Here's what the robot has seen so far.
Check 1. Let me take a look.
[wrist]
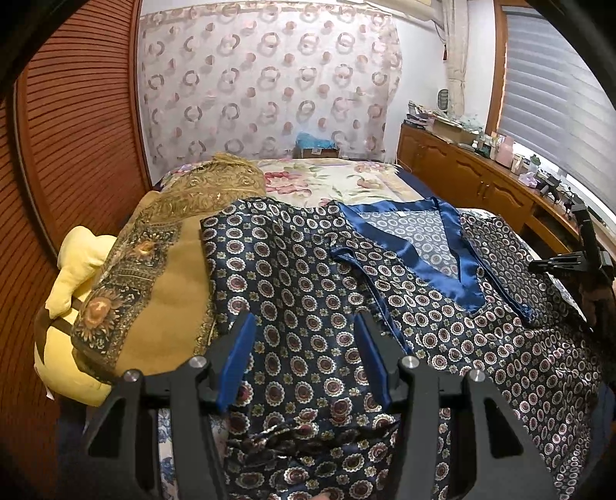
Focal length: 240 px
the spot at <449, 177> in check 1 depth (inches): 59
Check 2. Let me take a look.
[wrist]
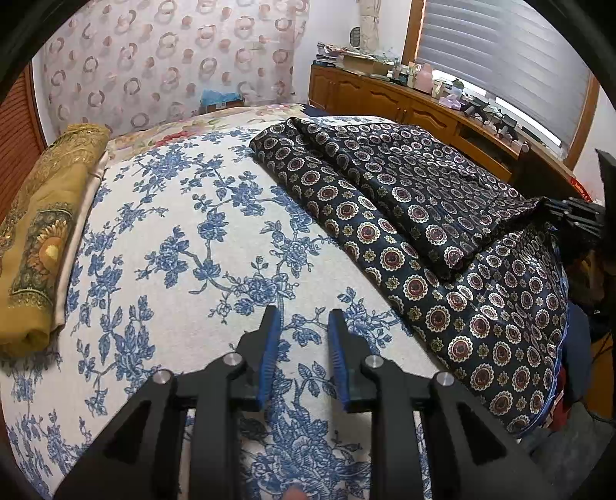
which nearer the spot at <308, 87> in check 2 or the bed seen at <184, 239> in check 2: bed seen at <184, 239> in check 2
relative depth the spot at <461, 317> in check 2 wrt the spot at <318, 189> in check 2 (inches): -3
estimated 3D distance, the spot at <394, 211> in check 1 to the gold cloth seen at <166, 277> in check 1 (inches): 13
